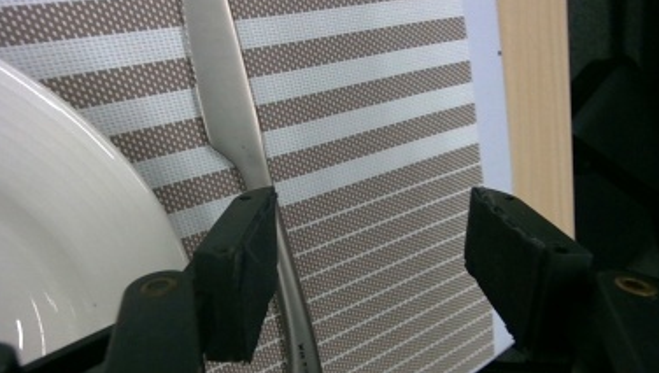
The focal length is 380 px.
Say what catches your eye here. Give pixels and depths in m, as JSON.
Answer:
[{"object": "knife", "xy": [233, 114], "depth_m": 0.156}, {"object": "white plate", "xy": [49, 226], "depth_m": 0.116}]

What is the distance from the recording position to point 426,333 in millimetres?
222

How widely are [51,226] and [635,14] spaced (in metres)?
1.403

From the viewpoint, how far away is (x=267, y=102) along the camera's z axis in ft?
0.530

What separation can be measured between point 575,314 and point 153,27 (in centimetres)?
15.4

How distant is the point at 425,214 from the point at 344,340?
7.9cm

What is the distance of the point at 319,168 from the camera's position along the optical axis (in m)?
0.176

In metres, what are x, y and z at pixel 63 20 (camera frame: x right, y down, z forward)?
(-0.088, -0.055, 0.129)

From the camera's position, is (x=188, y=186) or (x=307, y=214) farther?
(x=307, y=214)

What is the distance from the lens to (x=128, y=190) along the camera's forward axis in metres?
0.115

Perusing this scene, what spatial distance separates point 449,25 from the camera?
19.3 centimetres

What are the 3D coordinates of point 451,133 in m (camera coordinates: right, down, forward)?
(0.066, -0.028, 0.203)

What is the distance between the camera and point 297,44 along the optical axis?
0.163 meters

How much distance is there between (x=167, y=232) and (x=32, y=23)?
81 mm

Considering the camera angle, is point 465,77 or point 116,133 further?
point 465,77

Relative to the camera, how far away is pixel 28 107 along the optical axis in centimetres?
10.3

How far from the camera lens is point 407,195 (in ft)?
0.650

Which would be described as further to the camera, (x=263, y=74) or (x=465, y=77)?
(x=465, y=77)
